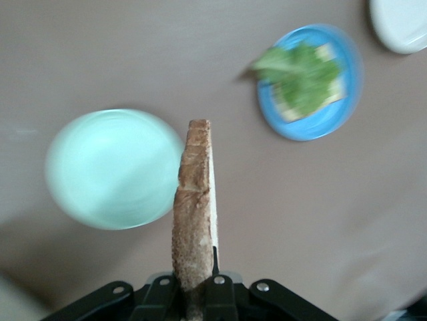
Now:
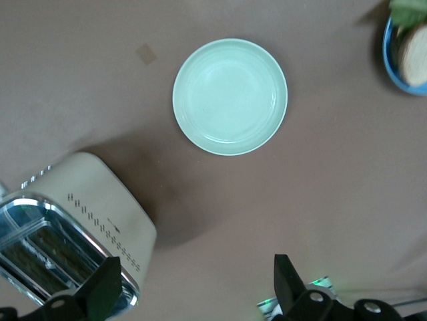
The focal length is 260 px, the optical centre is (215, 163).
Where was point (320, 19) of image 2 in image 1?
[199, 82]
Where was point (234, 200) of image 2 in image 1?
[149, 272]
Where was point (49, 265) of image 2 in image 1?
out of view
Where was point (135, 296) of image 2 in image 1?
out of view
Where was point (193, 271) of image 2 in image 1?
out of view
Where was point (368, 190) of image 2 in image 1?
[284, 232]
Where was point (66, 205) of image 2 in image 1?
out of view
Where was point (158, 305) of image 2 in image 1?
out of view
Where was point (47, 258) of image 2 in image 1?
out of view
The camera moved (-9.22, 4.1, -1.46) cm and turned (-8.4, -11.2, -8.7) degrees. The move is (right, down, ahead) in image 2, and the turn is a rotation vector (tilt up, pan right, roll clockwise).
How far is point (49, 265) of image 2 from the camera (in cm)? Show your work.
Match in image 1: out of view, so can't triangulate
Depth ~ 37.4 cm
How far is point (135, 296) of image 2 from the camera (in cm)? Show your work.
Match in image 1: out of view, so can't triangulate
Depth ~ 40.7 cm
